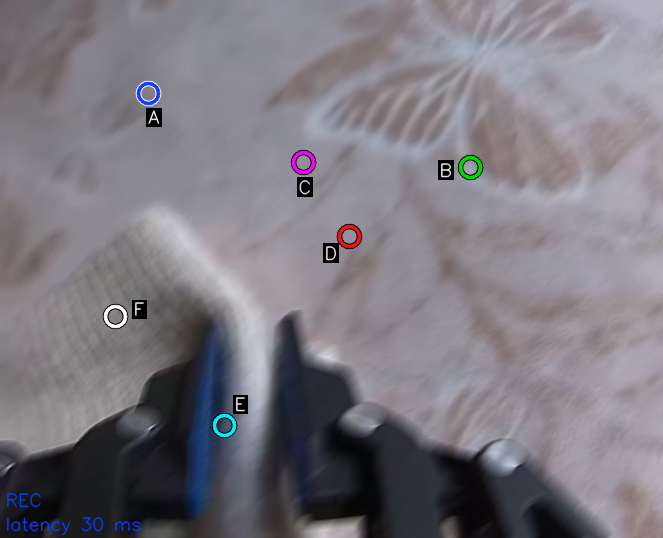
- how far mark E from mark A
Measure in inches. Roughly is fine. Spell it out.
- six inches
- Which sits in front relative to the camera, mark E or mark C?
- mark E
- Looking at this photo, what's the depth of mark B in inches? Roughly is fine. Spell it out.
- six inches
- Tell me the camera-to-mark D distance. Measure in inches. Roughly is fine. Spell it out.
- six inches
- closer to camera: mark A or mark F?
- mark F
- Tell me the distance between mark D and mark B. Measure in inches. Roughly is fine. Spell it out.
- two inches
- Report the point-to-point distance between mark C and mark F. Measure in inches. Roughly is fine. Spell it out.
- three inches
